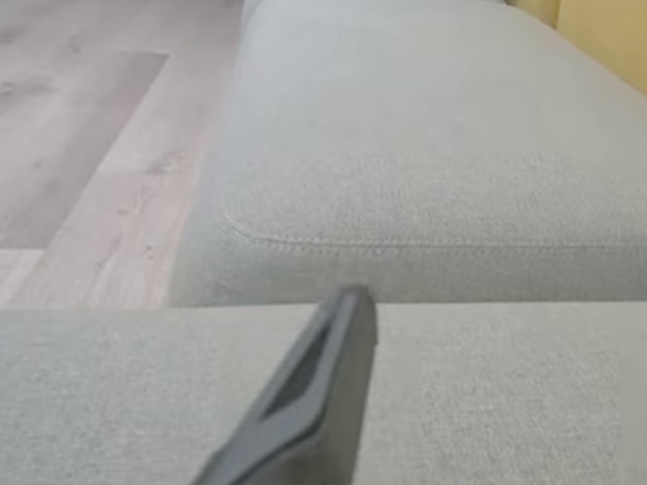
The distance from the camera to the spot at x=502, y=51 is 106.6 cm.
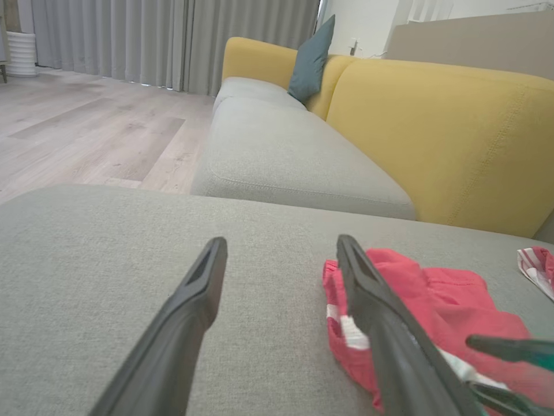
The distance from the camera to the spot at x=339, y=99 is 147.3 cm.
